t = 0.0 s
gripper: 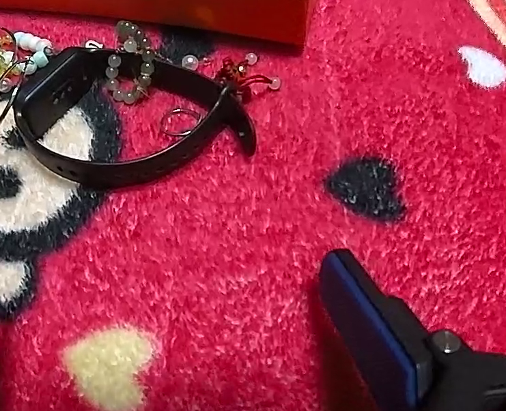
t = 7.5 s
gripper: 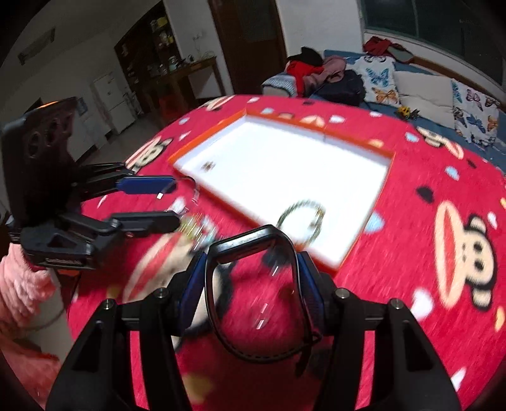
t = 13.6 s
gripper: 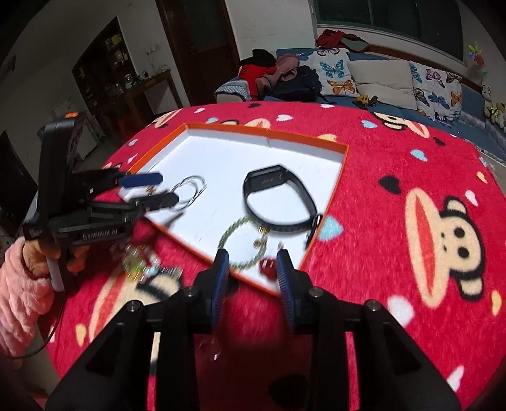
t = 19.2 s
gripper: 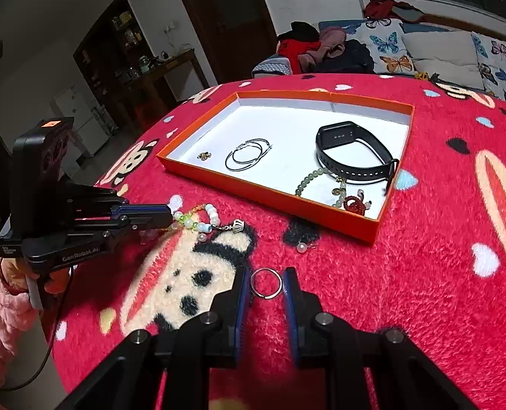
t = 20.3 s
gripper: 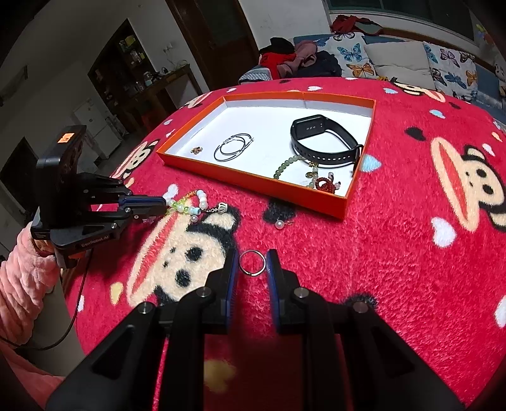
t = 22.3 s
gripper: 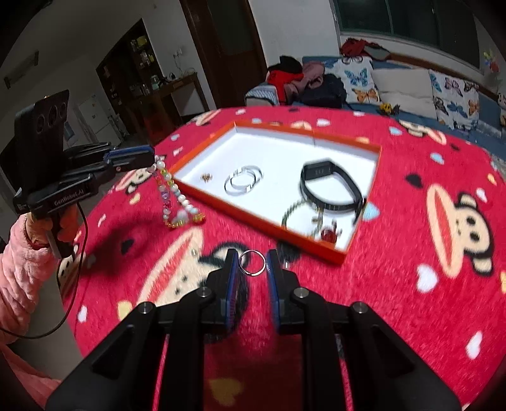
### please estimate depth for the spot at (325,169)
Roughly 247 millimeters from the viewpoint.

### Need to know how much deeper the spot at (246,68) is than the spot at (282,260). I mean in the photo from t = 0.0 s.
48 millimeters farther.

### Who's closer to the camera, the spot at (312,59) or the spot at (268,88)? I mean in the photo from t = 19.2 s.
The spot at (268,88), it seems.

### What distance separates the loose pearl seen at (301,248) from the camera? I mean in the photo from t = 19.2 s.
Depth: 174 millimeters.

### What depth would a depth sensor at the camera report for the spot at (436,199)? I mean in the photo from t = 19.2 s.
It's about 160 millimeters away.

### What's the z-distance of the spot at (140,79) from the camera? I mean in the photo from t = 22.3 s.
Its depth is about 2639 millimeters.

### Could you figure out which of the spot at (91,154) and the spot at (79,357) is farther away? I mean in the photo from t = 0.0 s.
The spot at (91,154), by depth.

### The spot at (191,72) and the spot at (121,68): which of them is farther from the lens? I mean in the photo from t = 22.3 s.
The spot at (121,68), it's more distant.

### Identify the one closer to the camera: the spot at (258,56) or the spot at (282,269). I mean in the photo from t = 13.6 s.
I'd say the spot at (282,269).

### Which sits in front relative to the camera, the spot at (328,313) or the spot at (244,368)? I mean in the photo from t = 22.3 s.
It looks like the spot at (328,313) is nearer.

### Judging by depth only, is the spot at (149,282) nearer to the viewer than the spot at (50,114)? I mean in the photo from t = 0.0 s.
yes

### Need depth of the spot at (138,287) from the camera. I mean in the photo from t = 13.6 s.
Estimated at 170 millimeters.

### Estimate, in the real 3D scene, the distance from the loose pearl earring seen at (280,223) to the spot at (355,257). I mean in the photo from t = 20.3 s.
Roughly 72 millimeters.

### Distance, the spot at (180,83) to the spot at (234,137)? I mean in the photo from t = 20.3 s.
Somewhere around 2791 millimeters.

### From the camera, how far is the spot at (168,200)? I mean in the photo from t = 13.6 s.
Looks like 191 millimeters.

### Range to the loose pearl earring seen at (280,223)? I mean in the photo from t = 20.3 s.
The camera is 170 millimeters from the loose pearl earring seen at (280,223).

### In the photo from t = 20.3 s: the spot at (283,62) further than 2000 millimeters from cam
no

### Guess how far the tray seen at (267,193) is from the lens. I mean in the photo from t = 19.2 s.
Somewhere near 192 millimeters.

